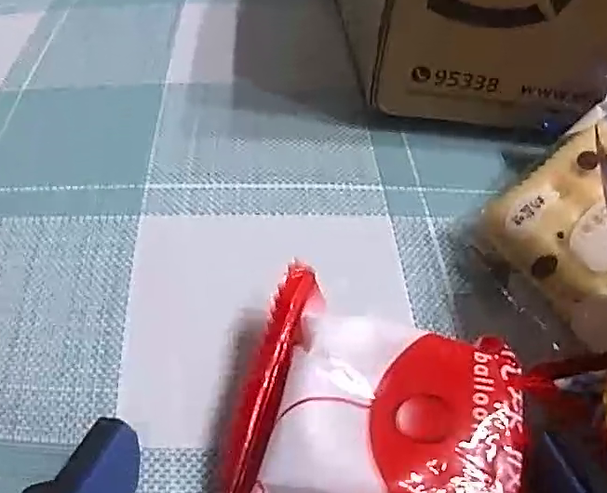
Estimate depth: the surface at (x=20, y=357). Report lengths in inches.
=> 6.7in
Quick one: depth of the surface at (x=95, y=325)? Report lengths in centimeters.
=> 18.1cm
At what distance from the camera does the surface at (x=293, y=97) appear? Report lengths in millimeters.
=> 272mm
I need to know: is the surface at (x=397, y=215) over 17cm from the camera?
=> yes
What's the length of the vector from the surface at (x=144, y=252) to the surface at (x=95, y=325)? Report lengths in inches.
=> 1.4in
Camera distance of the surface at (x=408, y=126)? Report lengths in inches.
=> 10.4in
